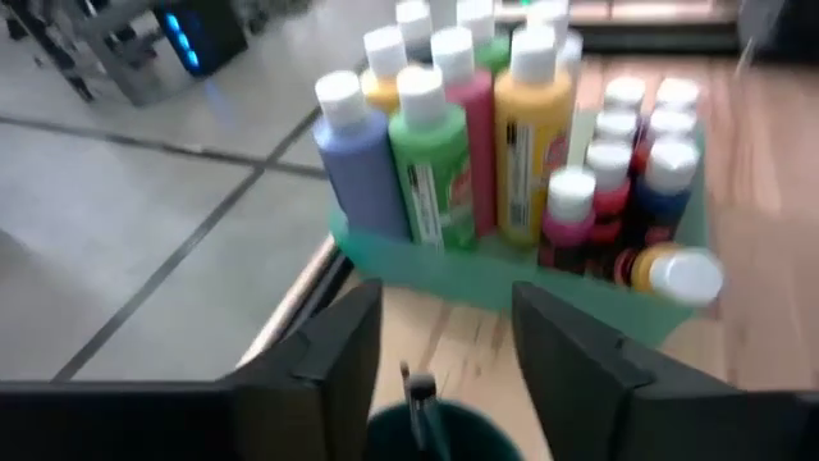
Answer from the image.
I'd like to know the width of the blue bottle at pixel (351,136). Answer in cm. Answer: Just about 4.3 cm.
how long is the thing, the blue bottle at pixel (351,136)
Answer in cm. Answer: around 10.9 cm
